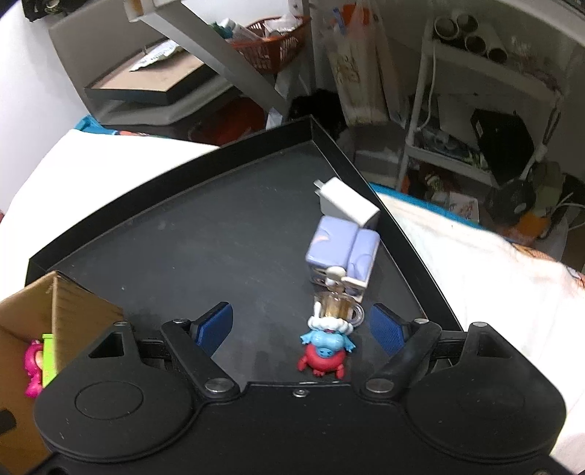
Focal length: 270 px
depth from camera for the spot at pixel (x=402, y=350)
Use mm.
72 mm from the camera.
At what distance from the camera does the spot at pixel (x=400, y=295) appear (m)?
0.189 m, roughly.
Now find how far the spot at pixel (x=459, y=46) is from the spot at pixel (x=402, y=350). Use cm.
~48.1 cm
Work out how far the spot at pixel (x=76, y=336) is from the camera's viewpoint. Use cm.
The depth is 12.4 cm.
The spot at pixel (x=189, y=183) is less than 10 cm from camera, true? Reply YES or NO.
NO.
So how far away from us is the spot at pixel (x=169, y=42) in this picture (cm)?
52.3 cm from the camera.
